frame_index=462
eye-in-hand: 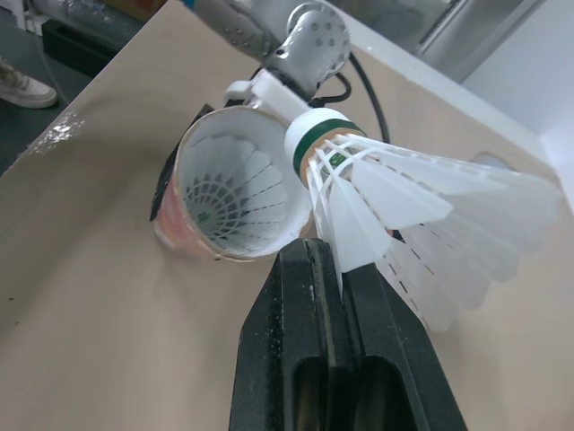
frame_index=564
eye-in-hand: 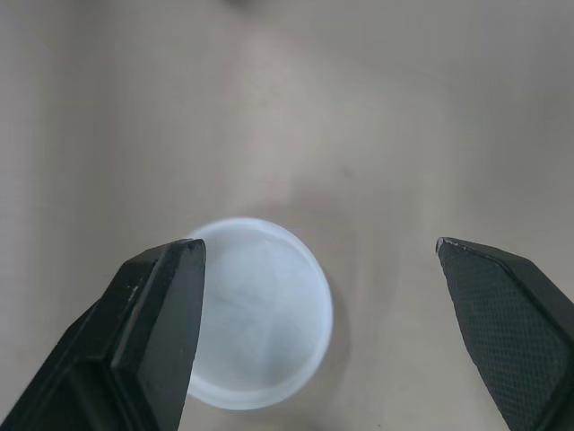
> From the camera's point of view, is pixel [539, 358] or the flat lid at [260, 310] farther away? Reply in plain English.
The farther one is the flat lid at [260, 310].
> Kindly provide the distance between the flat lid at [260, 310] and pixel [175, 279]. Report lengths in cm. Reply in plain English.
The distance is about 5.6 cm.
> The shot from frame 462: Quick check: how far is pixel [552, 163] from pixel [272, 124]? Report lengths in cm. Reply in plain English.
About 77.1 cm, straight-line.
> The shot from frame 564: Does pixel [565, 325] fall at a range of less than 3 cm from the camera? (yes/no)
No
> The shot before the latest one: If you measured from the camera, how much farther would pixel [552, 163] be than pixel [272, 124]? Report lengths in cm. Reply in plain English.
My estimate is 52.2 cm.
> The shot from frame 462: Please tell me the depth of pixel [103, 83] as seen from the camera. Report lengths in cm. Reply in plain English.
29.9 cm or so.
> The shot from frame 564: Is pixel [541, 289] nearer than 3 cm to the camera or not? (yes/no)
No
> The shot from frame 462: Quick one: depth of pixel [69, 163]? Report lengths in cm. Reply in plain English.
That's 25.0 cm.
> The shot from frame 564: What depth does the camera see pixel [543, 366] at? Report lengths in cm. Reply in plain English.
It's about 6.2 cm away.
